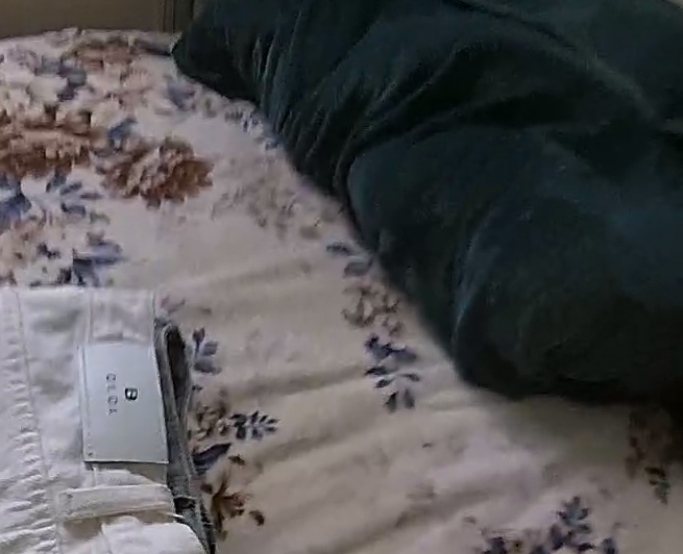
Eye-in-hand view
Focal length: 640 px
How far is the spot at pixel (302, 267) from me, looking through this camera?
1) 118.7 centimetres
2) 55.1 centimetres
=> 2
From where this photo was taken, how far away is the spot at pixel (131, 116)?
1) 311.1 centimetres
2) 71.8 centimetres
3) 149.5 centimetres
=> 2
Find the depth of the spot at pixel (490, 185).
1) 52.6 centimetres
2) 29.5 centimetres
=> 1
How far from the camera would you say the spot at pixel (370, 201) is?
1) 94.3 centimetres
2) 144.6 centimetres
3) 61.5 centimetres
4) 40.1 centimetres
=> 3
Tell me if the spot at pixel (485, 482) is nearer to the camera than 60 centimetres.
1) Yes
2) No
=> 1
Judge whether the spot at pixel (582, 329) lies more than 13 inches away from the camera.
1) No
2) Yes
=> 2
